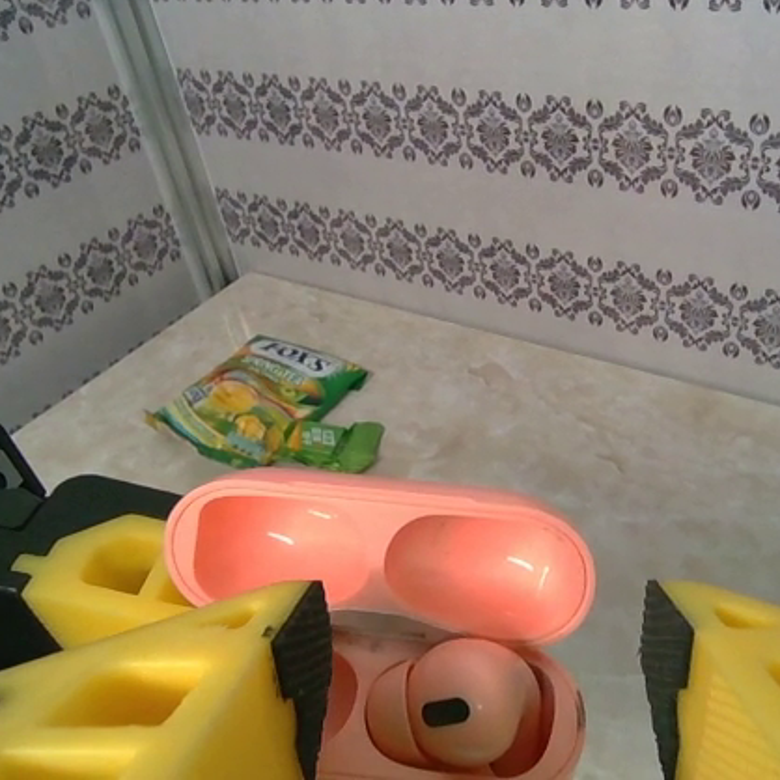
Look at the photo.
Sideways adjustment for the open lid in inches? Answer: left 0.6in
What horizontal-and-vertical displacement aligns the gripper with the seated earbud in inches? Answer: left 0.2in, down 0.5in
